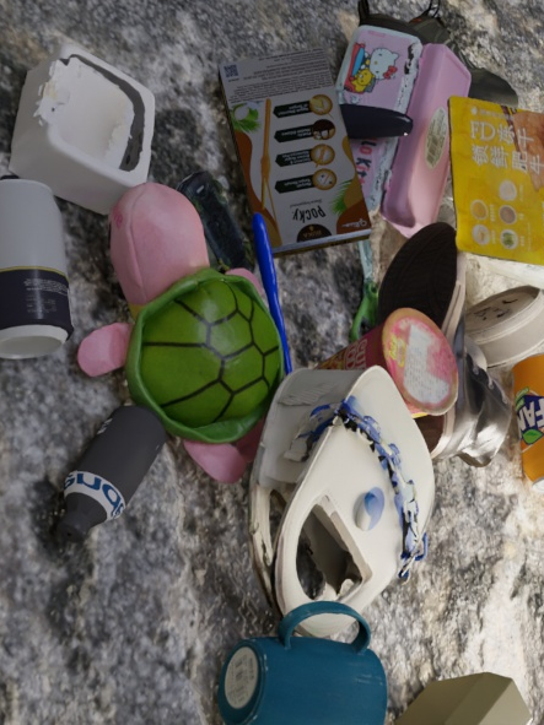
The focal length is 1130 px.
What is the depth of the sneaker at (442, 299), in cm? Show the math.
Edge pixels: (409, 237), (482, 467)
Actual size across the view ≈ 23.4 cm
Size in pixels = sqrt((482 - 409)^2 + (467 - 237)^2) = 241 px
Distance = focal length * actual size / size in pixels = 1130 * 23.4 / 241 = 109.7 cm
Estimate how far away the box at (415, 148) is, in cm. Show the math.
Edge pixels: (444, 45), (400, 233)
Actual size across the view ≈ 19.5 cm
Size in pixels = sqrt((444 - 400)^2 + (233 - 45)^2) = 193 px
Distance = focal length * actual size / size in pixels = 1130 * 19.5 / 193 = 114.2 cm
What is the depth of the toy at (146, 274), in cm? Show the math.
Edge pixels: (142, 184), (235, 481)
Actual size across the view ≈ 24.2 cm
Size in pixels = sqrt((235 - 142)^2 + (481 - 184)^2) = 311 px
Distance = focal length * actual size / size in pixels = 1130 * 24.2 / 311 = 87.9 cm
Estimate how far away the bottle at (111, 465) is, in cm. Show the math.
Edge pixels: (150, 410), (64, 538)
Actual size across the view ≈ 10.8 cm
Size in pixels = sqrt((150 - 64)^2 + (538 - 410)^2) = 154 px
Distance = focal length * actual size / size in pixels = 1130 * 10.8 / 154 = 79.2 cm
